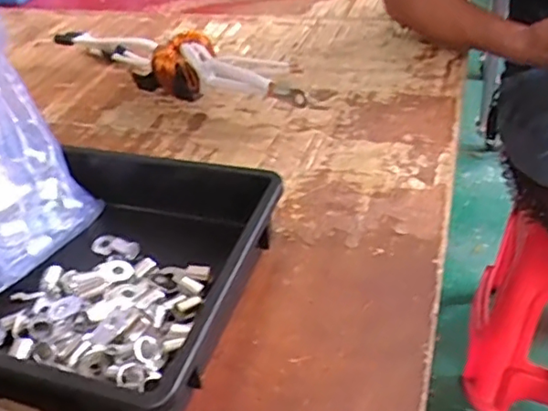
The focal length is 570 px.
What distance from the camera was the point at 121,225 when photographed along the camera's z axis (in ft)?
1.99

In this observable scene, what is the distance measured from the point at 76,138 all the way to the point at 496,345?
84.6 centimetres

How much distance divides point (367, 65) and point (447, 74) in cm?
11.7

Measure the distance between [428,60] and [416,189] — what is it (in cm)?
33.3

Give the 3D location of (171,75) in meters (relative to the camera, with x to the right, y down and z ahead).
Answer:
(-0.140, -0.178, 0.782)

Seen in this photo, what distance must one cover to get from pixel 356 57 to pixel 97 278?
0.57m

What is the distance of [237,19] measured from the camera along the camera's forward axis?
1.08 meters

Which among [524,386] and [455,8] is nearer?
[455,8]

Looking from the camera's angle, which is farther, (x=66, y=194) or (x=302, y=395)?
(x=66, y=194)

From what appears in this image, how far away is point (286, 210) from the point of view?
58.0cm

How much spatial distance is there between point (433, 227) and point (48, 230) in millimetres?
356

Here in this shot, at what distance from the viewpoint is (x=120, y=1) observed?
4.225 ft

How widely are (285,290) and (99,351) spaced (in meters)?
0.16

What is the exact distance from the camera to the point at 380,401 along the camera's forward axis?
15.74 inches

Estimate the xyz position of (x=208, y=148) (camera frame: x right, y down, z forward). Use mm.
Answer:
(-79, -69, 696)

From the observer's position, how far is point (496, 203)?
1.72m

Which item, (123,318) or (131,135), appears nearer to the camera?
(123,318)

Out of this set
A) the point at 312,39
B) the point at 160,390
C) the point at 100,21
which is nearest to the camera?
the point at 160,390

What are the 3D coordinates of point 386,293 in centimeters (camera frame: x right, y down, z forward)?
(9.5, 7.4, 48.0)

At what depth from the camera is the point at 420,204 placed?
56.6 centimetres

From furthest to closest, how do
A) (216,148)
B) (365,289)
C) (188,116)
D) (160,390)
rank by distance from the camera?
(188,116) → (216,148) → (365,289) → (160,390)

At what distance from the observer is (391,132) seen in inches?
26.63

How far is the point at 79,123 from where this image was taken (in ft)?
2.55
